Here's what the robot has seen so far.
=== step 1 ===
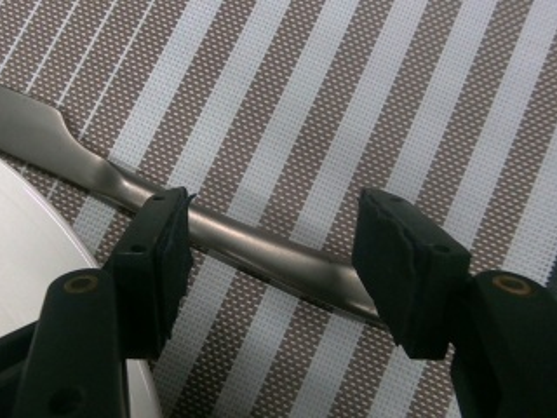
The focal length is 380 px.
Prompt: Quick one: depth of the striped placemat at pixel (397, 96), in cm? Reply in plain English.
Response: In this image, the depth of the striped placemat at pixel (397, 96) is roughly 13.8 centimeters.

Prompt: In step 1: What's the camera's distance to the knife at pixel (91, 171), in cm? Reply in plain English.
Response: Looking through the camera, the knife at pixel (91, 171) is about 12.3 centimeters away.

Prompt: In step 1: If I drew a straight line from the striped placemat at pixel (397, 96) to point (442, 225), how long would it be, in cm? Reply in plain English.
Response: Between the striped placemat at pixel (397, 96) and point (442, 225), the distance is 4.8 centimeters.

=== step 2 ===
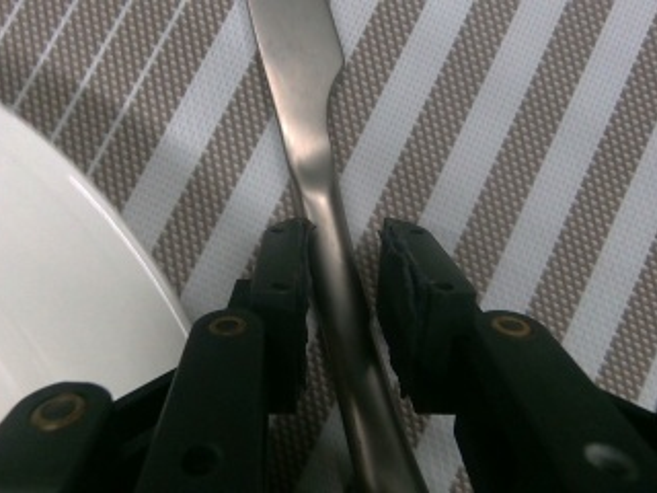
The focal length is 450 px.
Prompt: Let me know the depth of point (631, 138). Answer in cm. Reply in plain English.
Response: Point (631, 138) sits 12.2 centimeters from the camera.

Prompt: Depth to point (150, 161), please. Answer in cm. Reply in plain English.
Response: Relative to the camera, point (150, 161) sits at a depth of 11.1 centimeters.

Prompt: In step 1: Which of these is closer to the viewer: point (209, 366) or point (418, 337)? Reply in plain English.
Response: Of point (209, 366) and point (418, 337), the one in front from the camera's view is point (418, 337).

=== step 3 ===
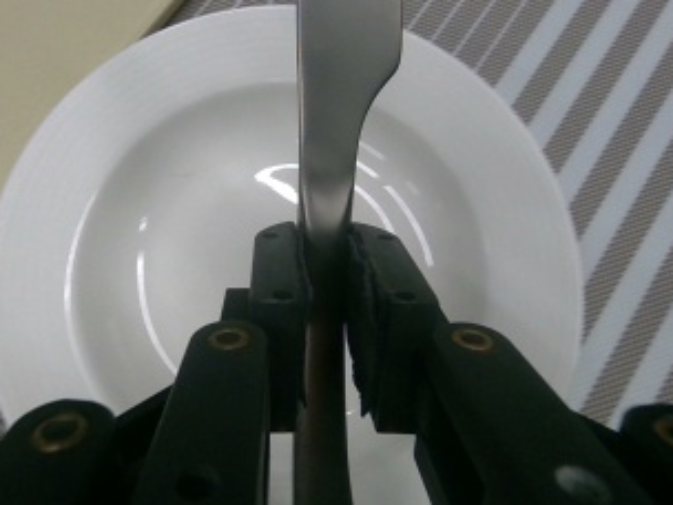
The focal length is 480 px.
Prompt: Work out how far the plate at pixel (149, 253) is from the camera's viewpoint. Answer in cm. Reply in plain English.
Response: From the viewpoint of this photo, the plate at pixel (149, 253) is 19.1 centimeters away.

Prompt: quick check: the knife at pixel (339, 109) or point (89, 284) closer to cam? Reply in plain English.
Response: Looking at the knife at pixel (339, 109) and point (89, 284), the camera sits closer to the knife at pixel (339, 109).

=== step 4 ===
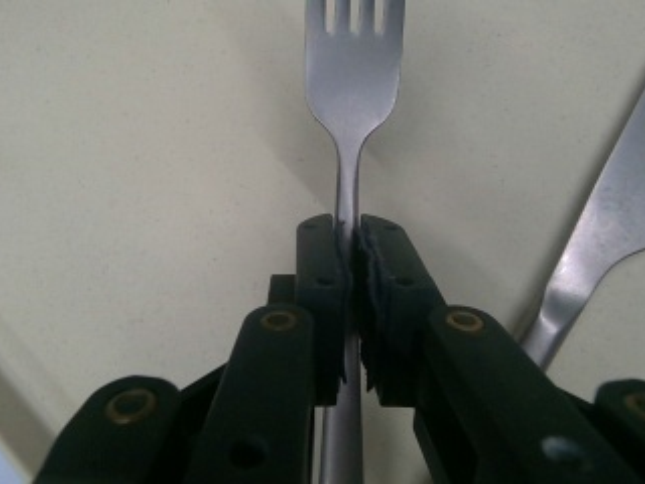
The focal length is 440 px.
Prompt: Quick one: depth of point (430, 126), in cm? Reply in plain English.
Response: Seen from the camera, point (430, 126) lies at a depth of 13.2 centimeters.

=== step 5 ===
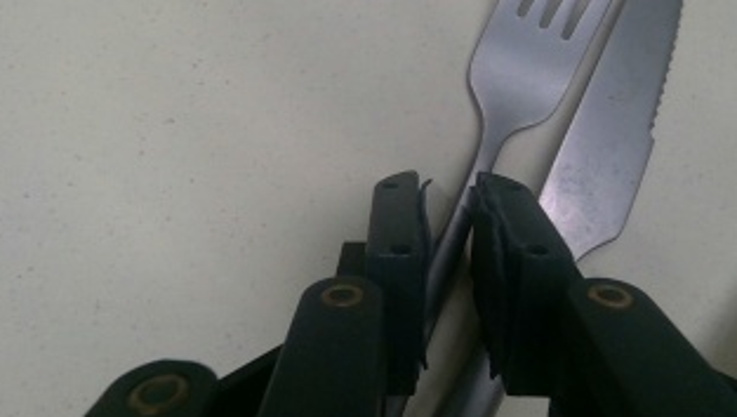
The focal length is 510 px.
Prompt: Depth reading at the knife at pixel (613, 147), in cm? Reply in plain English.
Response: The distance between the lens and the knife at pixel (613, 147) is 11.4 centimeters.

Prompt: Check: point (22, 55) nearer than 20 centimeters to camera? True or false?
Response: true

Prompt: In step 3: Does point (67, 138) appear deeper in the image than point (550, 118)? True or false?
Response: false

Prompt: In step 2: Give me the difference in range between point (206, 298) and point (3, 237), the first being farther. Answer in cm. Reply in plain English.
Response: Subtracting the depth of point (3, 237) from that of point (206, 298) gives 3.4 centimeters.

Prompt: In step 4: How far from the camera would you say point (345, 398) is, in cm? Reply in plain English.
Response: The distance from the camera to point (345, 398) comes out to 8.7 centimeters.

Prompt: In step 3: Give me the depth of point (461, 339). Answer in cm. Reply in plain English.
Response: The picture puts point (461, 339) at a depth of 7.3 centimeters.

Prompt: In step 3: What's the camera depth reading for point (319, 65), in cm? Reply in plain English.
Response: Point (319, 65) is at a depth of 10.4 centimeters.

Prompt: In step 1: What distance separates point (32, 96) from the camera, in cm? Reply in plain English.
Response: From the look of it, point (32, 96) is 12.4 centimeters from the camera.

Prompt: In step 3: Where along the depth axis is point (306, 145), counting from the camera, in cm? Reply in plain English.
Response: Point (306, 145) sits 10.8 centimeters from the camera.

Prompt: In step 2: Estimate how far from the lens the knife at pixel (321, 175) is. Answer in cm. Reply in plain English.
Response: From the look of it, the knife at pixel (321, 175) is 10.6 centimeters from the camera.

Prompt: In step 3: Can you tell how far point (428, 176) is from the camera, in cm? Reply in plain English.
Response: The distance from the camera to point (428, 176) comes out to 19.7 centimeters.

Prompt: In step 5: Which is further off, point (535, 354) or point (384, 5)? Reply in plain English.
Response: Checking point (535, 354) against point (384, 5), the farther from the camera turns out to be point (384, 5).

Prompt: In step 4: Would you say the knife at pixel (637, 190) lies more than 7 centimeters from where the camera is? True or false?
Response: true

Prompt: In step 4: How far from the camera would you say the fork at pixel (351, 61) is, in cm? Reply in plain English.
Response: The fork at pixel (351, 61) sits 9.3 centimeters from the camera.

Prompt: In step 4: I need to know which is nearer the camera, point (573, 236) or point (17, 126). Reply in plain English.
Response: Comparing point (573, 236) with point (17, 126), the nearer to the camera is point (573, 236).

